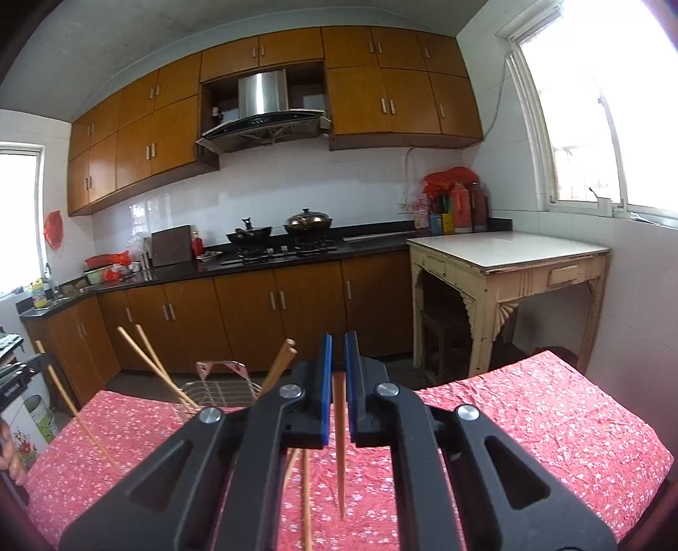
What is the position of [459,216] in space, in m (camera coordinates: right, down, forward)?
(0.819, -0.404, 1.591)

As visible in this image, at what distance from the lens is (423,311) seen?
127.0cm

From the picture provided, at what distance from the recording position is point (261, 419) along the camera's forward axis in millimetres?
62

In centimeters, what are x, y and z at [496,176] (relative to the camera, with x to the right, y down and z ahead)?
(110.3, -69.4, 147.5)

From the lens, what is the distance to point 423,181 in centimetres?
187.5

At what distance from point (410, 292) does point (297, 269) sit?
0.658 m

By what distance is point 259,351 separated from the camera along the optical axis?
149.7 centimetres

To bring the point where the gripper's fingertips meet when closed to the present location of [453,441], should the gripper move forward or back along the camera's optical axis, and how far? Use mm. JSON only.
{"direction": "back", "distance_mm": 71}

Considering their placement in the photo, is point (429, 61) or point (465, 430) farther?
point (429, 61)

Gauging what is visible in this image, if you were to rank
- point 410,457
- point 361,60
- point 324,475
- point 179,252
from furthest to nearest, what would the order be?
point 179,252 → point 361,60 → point 324,475 → point 410,457

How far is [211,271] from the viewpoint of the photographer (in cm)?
136.5

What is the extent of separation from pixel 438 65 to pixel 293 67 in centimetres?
104.8

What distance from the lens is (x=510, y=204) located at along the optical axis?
1389 mm

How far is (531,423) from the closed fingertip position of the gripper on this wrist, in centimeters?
42.9

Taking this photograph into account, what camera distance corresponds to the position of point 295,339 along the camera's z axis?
149.5 cm

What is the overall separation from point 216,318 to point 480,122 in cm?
223.8

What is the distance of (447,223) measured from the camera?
1.725 m

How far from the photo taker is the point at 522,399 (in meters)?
0.361

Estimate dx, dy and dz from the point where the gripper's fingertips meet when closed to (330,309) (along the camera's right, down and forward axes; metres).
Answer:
(-0.044, 0.149, 1.334)

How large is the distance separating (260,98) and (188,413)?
5.799 ft

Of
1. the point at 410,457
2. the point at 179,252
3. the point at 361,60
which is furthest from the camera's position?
the point at 179,252

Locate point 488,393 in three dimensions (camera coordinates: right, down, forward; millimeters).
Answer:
(293, 228, 408)

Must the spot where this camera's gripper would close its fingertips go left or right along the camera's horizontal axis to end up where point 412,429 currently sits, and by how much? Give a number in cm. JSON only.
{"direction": "right", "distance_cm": 1.8}

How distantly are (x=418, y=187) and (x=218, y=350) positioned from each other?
1851 millimetres

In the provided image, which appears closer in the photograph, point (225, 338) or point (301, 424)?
point (301, 424)

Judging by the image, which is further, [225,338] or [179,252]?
[179,252]

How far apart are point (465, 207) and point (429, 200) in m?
0.325
